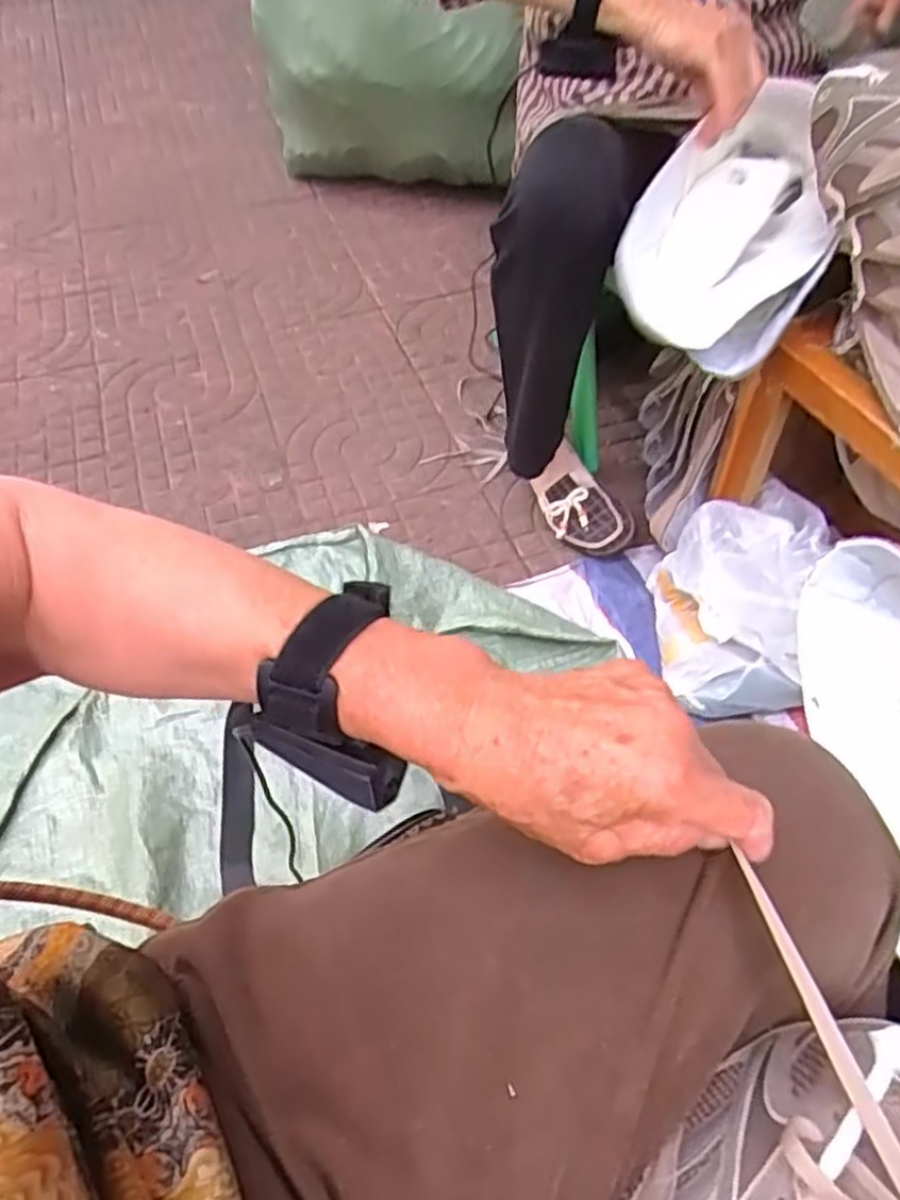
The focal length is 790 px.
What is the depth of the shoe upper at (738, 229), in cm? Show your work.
Edge pixels: (814, 83), (642, 333)
Real size ≈ 27.2 cm
Apparent size = √((814 − 642)² + (333 − 83)²) = 303 px
Depth = focal length × real size ÷ apparent size = 790 × 27.2 ÷ 303 = 70.9 cm
